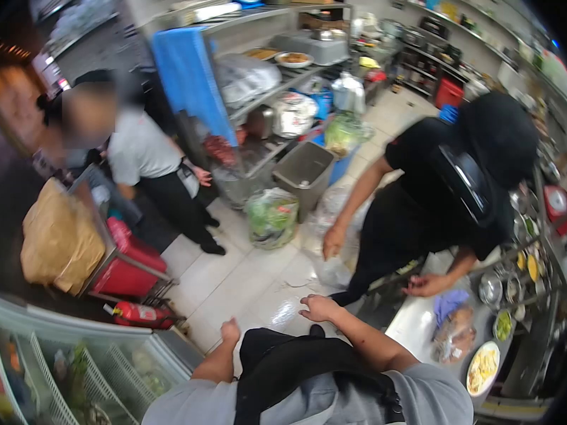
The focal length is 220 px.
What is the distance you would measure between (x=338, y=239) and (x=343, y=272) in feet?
2.520

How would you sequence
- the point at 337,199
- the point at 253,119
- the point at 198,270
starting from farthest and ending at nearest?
the point at 198,270 > the point at 337,199 > the point at 253,119

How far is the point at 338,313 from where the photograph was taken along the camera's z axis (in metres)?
0.543

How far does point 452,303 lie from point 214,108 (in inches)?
49.78

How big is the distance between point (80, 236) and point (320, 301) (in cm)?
106.2

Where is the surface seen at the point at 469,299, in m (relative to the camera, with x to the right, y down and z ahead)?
(0.781, 0.346, 0.595)

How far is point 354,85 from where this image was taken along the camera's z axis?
4.595 feet

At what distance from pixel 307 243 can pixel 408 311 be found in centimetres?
101.6

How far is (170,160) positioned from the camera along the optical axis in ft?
2.649

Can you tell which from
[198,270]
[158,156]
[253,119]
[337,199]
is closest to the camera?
[158,156]

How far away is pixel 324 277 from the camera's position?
147.2 centimetres

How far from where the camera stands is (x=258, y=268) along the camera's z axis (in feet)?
5.160

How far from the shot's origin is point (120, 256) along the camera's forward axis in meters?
0.916

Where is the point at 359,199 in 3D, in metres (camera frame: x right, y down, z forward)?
(0.262, -0.046, 0.715)

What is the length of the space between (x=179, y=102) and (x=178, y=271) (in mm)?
1244

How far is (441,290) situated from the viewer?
0.513m

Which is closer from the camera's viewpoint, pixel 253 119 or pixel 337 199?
pixel 253 119

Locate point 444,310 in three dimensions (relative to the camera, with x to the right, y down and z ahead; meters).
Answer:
(0.644, 0.373, 0.618)

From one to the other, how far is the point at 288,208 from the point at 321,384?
118.9 cm

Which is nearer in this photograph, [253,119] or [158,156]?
[158,156]

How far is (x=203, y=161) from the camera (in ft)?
4.668

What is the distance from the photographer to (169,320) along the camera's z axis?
1.174m
